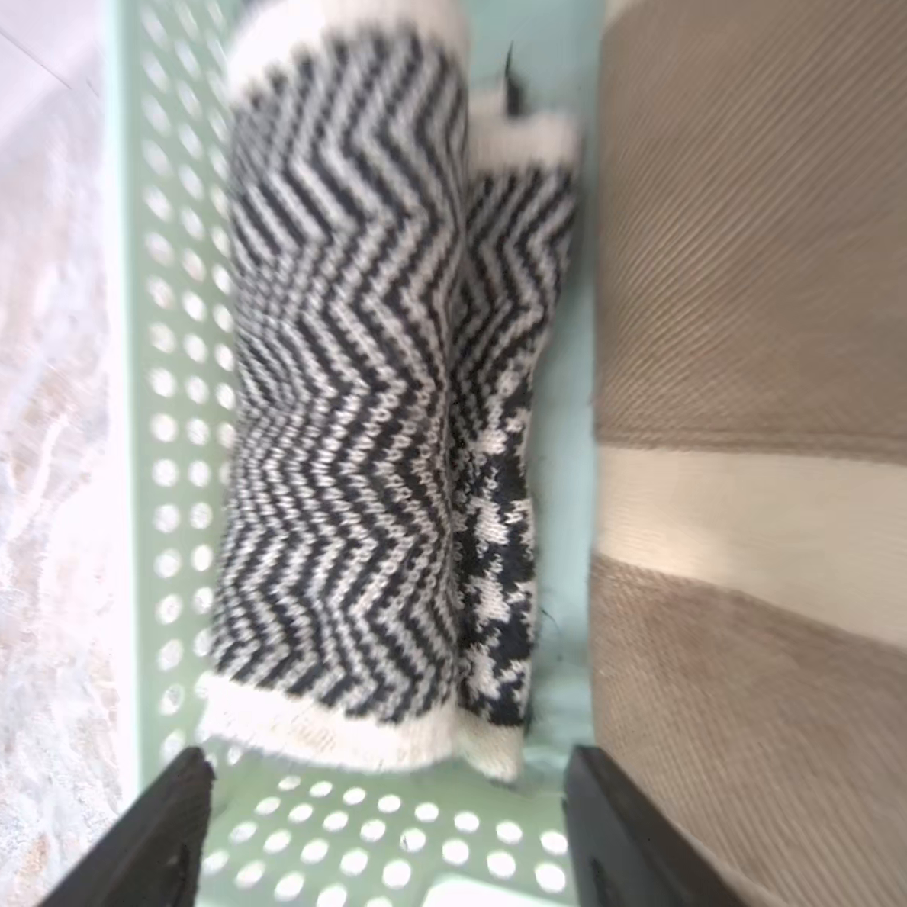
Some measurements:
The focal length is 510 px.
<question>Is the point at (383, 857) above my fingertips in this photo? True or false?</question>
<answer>False.</answer>
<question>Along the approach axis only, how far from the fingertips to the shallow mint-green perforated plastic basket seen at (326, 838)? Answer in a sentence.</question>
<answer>Moving straight along its axis, the tool tip reaches the level of the shallow mint-green perforated plastic basket seen at (326, 838) after 1.6 in.</answer>
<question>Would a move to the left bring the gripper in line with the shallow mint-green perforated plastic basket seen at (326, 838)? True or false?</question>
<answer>True</answer>
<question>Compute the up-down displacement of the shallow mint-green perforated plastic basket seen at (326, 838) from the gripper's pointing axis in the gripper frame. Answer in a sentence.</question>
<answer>According to the wrist camera, the shallow mint-green perforated plastic basket seen at (326, 838) sits relative to the claw's center line at 3.9 in down.</answer>
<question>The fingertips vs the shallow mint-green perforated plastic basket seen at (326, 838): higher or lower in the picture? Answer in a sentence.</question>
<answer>In the picture, the fingertips appear higher than the shallow mint-green perforated plastic basket seen at (326, 838).</answer>
